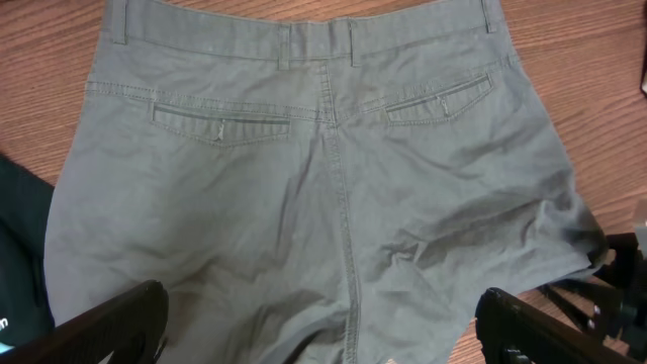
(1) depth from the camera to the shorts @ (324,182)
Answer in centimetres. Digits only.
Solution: 34.7
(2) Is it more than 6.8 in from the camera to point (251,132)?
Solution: yes
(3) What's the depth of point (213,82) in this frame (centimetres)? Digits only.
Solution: 33.2
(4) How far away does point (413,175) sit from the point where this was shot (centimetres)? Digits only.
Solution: 36.1
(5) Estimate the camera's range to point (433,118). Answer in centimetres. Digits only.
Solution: 36.6
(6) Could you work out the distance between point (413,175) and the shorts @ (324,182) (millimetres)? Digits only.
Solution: 100
